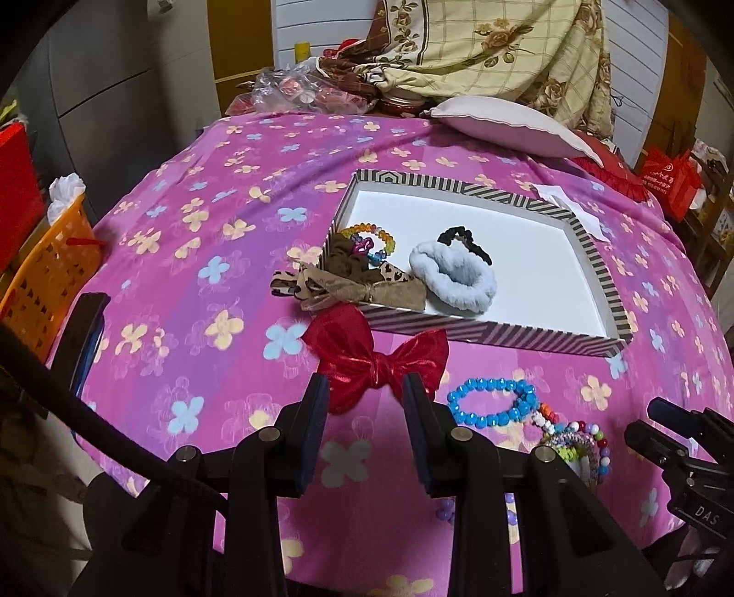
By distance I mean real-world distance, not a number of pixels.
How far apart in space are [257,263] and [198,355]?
0.120 metres

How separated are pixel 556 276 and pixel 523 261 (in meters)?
0.049

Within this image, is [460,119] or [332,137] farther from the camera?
[332,137]

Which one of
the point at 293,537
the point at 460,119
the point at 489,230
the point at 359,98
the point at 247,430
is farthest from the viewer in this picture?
the point at 359,98

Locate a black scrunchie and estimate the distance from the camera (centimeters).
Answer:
(464, 239), 31.0 centimeters

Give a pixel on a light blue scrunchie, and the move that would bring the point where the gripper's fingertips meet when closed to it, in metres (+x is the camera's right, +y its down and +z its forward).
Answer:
(452,278), offset (0.077, -0.062, 0.116)

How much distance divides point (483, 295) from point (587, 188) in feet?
1.725

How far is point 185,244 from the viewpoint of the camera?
11.91 inches

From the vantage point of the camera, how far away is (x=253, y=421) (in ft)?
0.633

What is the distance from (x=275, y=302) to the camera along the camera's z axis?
0.261m

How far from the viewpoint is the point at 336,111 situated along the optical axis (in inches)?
27.72

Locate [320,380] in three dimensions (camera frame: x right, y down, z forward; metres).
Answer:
(-0.019, 0.029, 0.112)

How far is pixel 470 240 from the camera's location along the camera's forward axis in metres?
0.306

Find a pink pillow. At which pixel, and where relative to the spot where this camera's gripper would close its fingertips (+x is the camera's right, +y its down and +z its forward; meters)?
(509, 123), offset (0.290, -0.410, 0.299)

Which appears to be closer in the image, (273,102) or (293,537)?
(293,537)

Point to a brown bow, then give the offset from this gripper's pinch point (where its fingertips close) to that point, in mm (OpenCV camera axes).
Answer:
[353,286], offset (-10, -51, 85)

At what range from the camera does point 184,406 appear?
7.60 inches

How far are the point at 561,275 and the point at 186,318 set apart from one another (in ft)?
1.425

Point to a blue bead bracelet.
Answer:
(491, 402)

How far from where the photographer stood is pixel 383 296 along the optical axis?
228 millimetres

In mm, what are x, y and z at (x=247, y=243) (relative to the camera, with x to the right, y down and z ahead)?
(-145, -79, 313)

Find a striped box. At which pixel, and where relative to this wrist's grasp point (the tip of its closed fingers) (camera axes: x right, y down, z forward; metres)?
(458, 329), offset (0.074, -0.018, 0.089)

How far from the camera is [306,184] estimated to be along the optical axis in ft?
1.283
